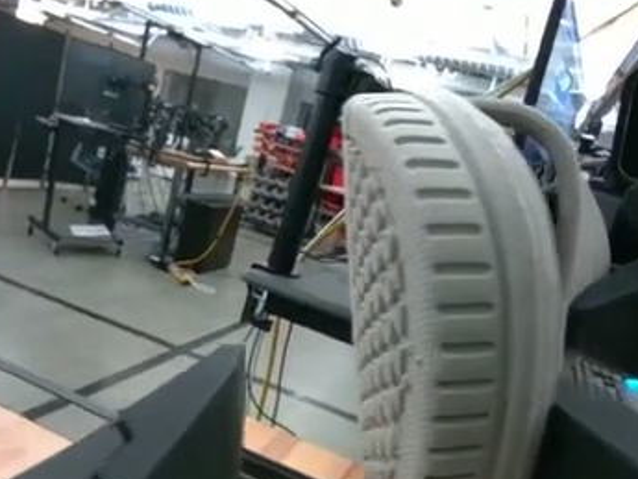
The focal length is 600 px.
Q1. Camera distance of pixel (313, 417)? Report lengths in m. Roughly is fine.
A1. It's roughly 2.74 m from the lens.

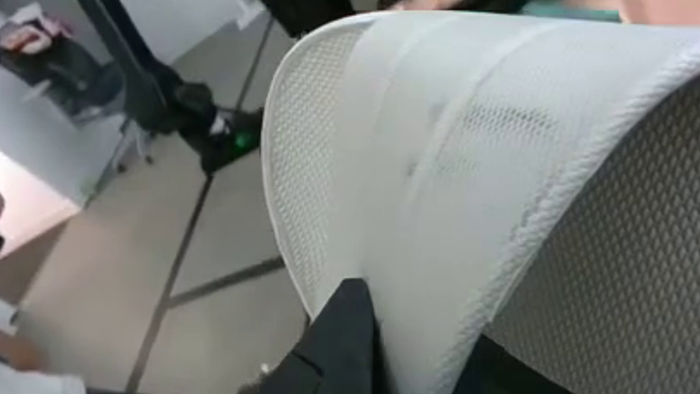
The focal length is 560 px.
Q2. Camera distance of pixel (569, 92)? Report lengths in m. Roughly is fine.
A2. It's roughly 0.08 m from the lens.

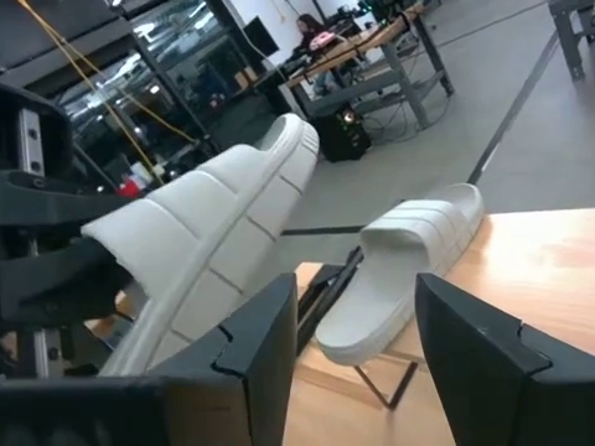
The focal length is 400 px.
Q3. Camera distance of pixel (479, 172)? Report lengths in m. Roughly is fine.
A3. It's roughly 2.39 m from the lens.

